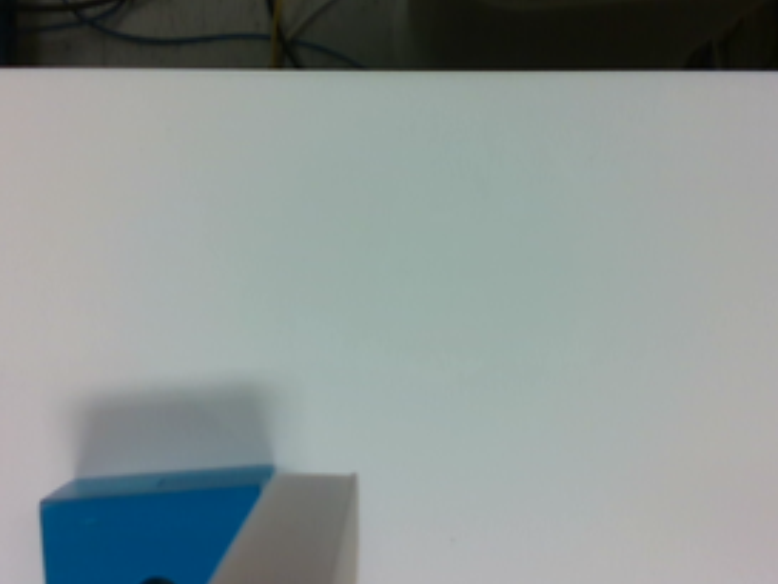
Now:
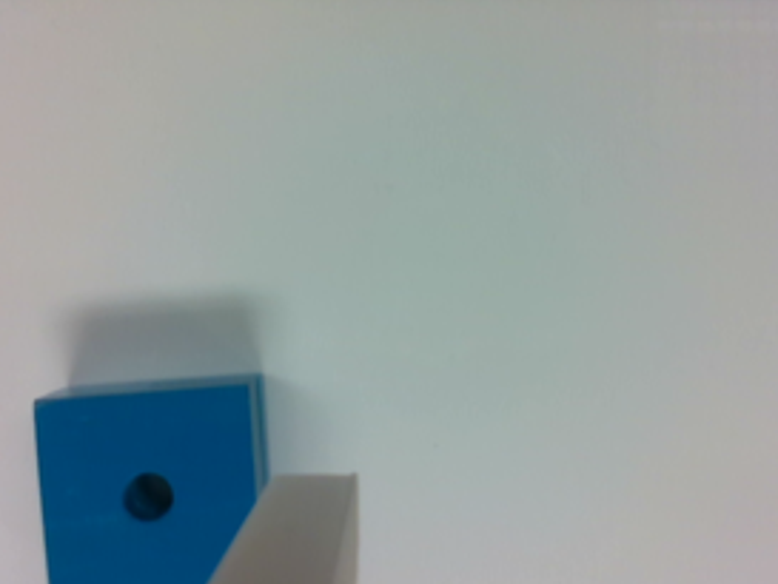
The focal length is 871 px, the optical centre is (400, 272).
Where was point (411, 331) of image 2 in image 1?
[426, 420]
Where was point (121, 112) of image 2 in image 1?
[129, 198]
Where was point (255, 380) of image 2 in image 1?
[265, 476]
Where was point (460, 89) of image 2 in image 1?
[475, 172]
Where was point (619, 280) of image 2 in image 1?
[640, 367]
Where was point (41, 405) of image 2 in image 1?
[47, 506]
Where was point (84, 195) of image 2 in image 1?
[91, 282]
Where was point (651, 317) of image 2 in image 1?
[673, 405]
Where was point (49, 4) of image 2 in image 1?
[57, 89]
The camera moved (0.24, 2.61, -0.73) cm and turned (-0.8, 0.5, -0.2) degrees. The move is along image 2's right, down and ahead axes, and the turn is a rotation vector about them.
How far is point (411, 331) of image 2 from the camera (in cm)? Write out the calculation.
Same point in image 1: (426, 420)
Lens distortion: small
Without the rotation = (426, 420) rotated by (0.8, -0.5, 0.2) degrees = (418, 408)
Shift in y = 408 - 331 = 77 px
Pixels from centre = 408 - 272 = 136 px
Depth = (focal length * move down - pixels from centre * move ahead) / shift = (871 * 2.61 - 136 * (-0.73)) / 77 = (2273.31 - (-99.28)) / 77 = 2372.59 / 77 = 30.8 cm
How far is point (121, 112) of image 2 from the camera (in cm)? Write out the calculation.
Same point in image 1: (129, 198)
Lens distortion: small
Without the rotation = (129, 198) rotated by (0.8, -0.5, 0.2) degrees = (121, 185)
Shift in y = 185 - 112 = 73 px
Pixels from centre = 185 - 272 = -87 px
Depth = (focal length * move down - pixels from centre * move ahead) / shift = (871 * 2.61 - (-87) * (-0.73)) / 73 = (2273.31 - 63.51) / 73 = 2209.8 / 73 = 30.3 cm
